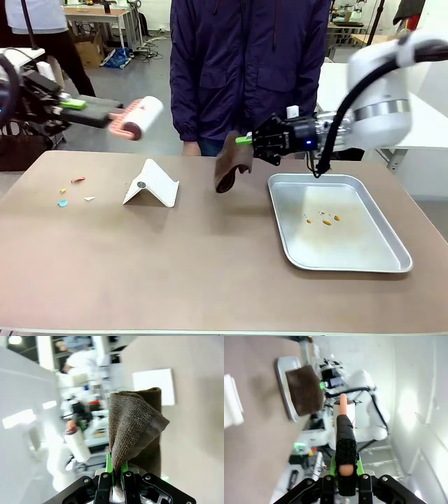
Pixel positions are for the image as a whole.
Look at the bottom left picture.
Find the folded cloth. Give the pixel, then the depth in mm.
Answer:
(135, 427), 108 mm

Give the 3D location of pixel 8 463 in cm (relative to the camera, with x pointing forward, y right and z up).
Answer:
(142.0, -160.6, -64.2)

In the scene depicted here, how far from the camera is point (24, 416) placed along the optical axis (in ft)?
7.515

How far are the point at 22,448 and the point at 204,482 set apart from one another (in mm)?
2626

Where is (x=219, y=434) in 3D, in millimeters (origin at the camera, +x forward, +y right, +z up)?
(200, 226, -25)

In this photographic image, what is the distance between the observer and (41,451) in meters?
2.750

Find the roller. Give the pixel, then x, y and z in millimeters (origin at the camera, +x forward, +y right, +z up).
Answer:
(77,444), at (329, -93, -59)

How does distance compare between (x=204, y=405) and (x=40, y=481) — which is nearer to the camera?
(x=204, y=405)

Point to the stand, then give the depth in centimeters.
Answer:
(162, 378), 33.0 centimeters

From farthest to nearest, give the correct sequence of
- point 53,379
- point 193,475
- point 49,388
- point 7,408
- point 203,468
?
point 53,379
point 49,388
point 7,408
point 193,475
point 203,468

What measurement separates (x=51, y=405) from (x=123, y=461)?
480.6cm

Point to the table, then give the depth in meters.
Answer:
(196, 423), 0.274 meters

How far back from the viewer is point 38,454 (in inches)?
99.60

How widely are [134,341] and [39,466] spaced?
2942 millimetres

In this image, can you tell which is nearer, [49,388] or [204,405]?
[204,405]

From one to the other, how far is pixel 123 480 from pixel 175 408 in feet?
1.068

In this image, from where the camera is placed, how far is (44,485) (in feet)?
7.642

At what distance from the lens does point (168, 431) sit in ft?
1.395

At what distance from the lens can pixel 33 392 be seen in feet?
9.595

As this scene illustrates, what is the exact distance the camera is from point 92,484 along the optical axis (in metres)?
0.095

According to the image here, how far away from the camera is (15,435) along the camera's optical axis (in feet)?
6.064
